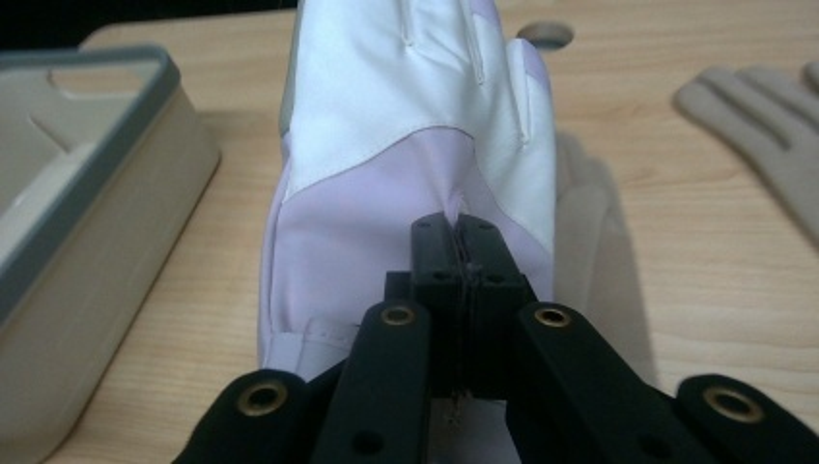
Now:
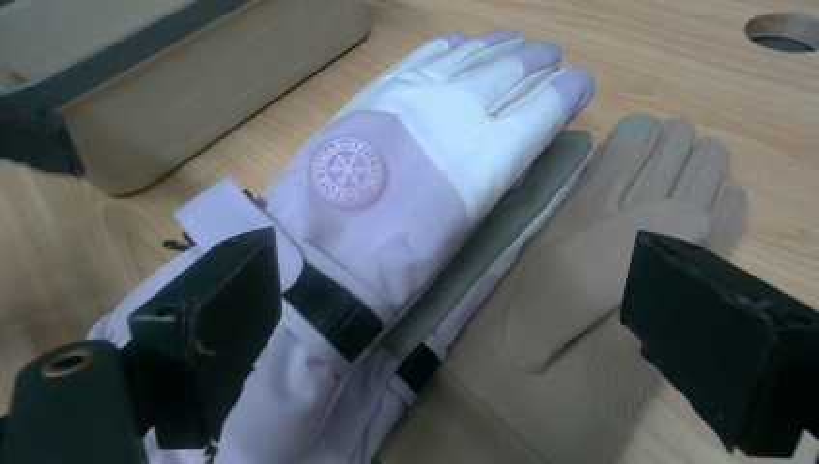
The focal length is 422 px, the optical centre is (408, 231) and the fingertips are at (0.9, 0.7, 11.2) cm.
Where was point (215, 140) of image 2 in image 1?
[124, 335]
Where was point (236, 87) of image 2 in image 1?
[126, 269]
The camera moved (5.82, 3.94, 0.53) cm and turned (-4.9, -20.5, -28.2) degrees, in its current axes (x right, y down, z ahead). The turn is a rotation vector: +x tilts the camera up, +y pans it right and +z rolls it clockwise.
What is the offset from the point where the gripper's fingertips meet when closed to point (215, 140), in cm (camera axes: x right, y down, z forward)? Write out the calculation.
Same point in image 1: (124, 335)
Lens distortion: small
Corrected for the turn = (124, 335) rotated by (4.9, 20.5, 28.2) degrees = (299, 196)
Shift in x = 299 - 215 = 84 px
Pixels from centre = 299 - 408 = -109 px
Depth = (focal length * move right - pixels from centre * move ahead) / shift = (422 * 5.82 - (-109) * 0.53) / 84 = (2456.04 - (-57.77)) / 84 = 2513.81 / 84 = 29.9 cm
Right of the camera ~ -13.9 cm
Down from the camera ~ -6.5 cm
Offset = (right, down, depth) - fingertips = (-13.9, -6.5, 29.9) - (0.9, 0.7, 11.2) = (-14.8, -7.2, 18.7) cm
Would closing now pinch that exact spot? no
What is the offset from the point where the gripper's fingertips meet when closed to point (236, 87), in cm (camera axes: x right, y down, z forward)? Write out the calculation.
Same point in image 1: (126, 269)
Lens distortion: small
Corrected for the turn = (126, 269) rotated by (4.9, 20.5, 28.2) degrees = (323, 146)
Shift in x = 323 - 236 = 87 px
Pixels from centre = 323 - 408 = -85 px
Depth = (focal length * move right - pixels from centre * move ahead) / shift = (422 * 5.82 - (-85) * 0.53) / 87 = (2456.04 - (-45.05)) / 87 = 2501.09 / 87 = 28.7 cm
Right of the camera = (x - centre x) * depth / focal length = (236 - 408) * 28.7 / 422 = -11.7 cm
Down from the camera = (y - centre y) * depth / focal length = (87 - 231) * 28.7 / 422 = -9.8 cm
Offset = (right, down, depth) - fingertips = (-11.7, -9.8, 28.7) - (0.9, 0.7, 11.2) = (-12.6, -10.5, 17.5) cm
Would closing now pinch that exact spot? no
